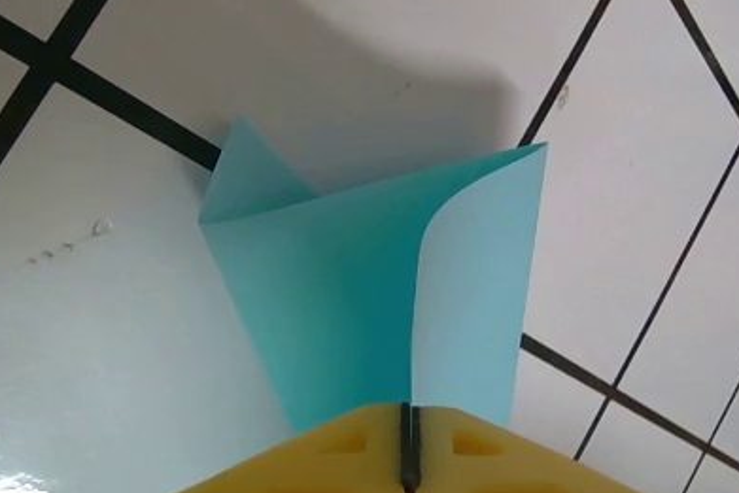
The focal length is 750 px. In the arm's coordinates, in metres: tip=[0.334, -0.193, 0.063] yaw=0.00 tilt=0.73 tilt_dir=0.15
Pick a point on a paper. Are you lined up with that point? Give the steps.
Paper: pixel (378, 293)
Spot straight below the gripper: (206, 284)
Offset right in the picture ≈ 0.015 m
Offset up in the picture ≈ 0.006 m
Picture right, in the arm's axes = (cos(yaw), sin(yaw)) = (cos(0.00), sin(0.00)) = (1.000, 0.000)
Picture up, in the arm's axes = (-sin(yaw), cos(yaw)) = (0.000, 1.000)
Move = offset right × picture right + offset up × picture up = 0.015 × (1.000, 0.000) + 0.006 × (0.000, 1.000) = (0.015, 0.006) m
Goal = tip + move = (0.334, -0.193) + (0.015, 0.006) = (0.349, -0.187) m
Length of the move = √(0.015² + 0.006²) = 0.016 m
Lined up (within 0.02 m)? 0.016 < 0.02, so yes
